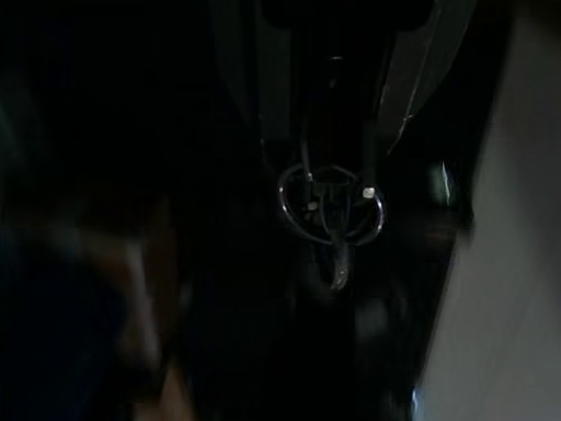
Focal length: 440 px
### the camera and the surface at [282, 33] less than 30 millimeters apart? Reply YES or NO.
NO

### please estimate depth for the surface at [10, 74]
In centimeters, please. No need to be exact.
About 88 centimeters.

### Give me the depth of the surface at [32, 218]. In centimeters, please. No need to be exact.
Approximately 89 centimeters.

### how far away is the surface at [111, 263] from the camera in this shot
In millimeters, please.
I'd estimate 933 millimeters.

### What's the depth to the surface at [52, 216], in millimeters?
It's about 904 millimeters away.

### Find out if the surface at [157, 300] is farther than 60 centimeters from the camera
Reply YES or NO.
YES

